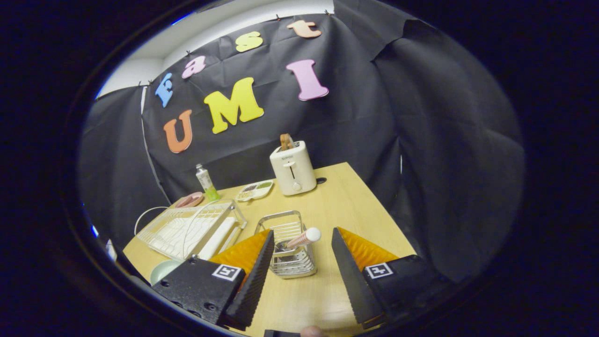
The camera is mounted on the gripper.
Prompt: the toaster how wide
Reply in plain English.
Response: I'd say 124 mm.

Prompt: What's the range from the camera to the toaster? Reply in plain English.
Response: The toaster sits about 457 mm away.

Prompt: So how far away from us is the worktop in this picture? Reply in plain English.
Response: Roughly 436 mm from the viewpoint.

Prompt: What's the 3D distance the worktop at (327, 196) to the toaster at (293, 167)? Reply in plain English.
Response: It comes to 144 mm.

